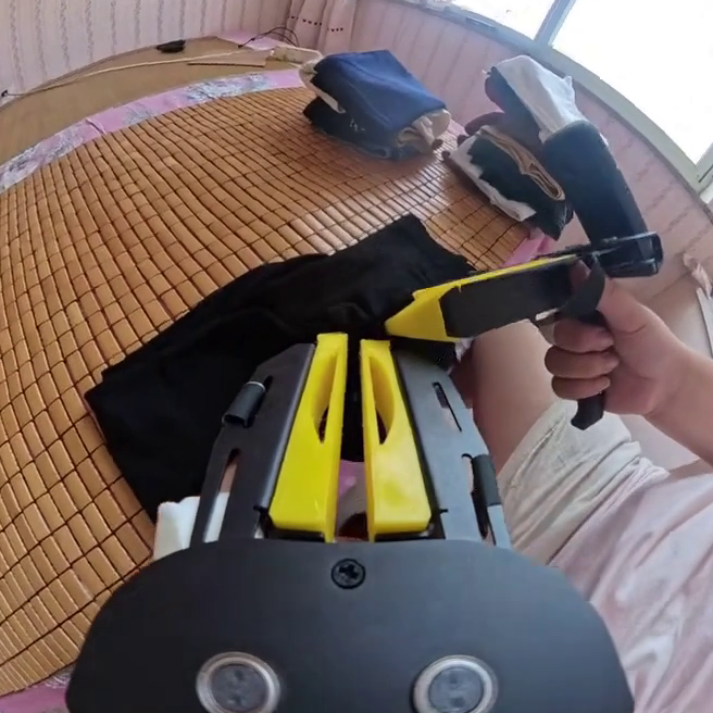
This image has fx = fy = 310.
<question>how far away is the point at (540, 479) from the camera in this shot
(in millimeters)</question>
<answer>316</answer>
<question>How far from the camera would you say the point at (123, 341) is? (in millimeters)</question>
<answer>373</answer>
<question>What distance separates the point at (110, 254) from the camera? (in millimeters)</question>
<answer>428</answer>
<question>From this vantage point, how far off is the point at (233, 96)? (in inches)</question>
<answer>30.2</answer>
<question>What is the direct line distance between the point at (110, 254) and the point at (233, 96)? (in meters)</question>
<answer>0.786</answer>
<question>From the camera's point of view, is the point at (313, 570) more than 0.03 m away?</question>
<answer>Yes.</answer>
